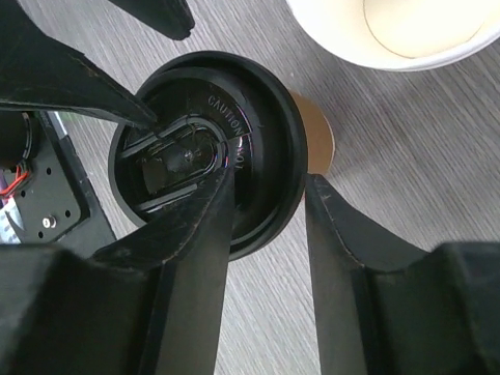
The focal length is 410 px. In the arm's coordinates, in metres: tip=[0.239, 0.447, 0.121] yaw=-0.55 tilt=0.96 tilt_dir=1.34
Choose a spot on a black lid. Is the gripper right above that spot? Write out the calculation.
Black lid: at (226, 114)
Going straight down, the gripper lands at: (267, 184)
Error right in the image ~ -0.016 m
Error up in the image ~ 0.026 m
Image right, in the arm's axes = (cos(yaw), sin(yaw)) = (cos(-0.55), sin(-0.55)) = (0.853, -0.523)
Image up, in the arm's axes = (-sin(yaw), cos(yaw)) = (0.523, 0.853)
Move = error right * image right + error up * image up = -0.016 * (0.853, -0.523) + 0.026 * (0.523, 0.853) = (0.000, 0.031) m
New position = tip + move = (0.239, 0.447) + (0.000, 0.031) = (0.239, 0.478) m
Distance to move = sqrt(0.000**2 + 0.031**2) = 0.031 m
Lined up (within 0.02 m)? 0.031 >= 0.02, so no
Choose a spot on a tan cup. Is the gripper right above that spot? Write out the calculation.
Tan cup: at (321, 143)
Going straight down, the gripper lands at: (267, 184)
Error right in the image ~ -0.001 m
Error up in the image ~ 0.015 m
Image right, in the arm's axes = (cos(yaw), sin(yaw)) = (cos(-0.55), sin(-0.55)) = (0.853, -0.523)
Image up, in the arm's axes = (-sin(yaw), cos(yaw)) = (0.523, 0.853)
Move = error right * image right + error up * image up = -0.001 * (0.853, -0.523) + 0.015 * (0.523, 0.853) = (0.007, 0.013) m
New position = tip + move = (0.239, 0.447) + (0.007, 0.013) = (0.246, 0.460) m
Distance to move = sqrt(0.007**2 + 0.013**2) = 0.015 m
Lined up (within 0.02 m)? 0.015 < 0.02, so yes
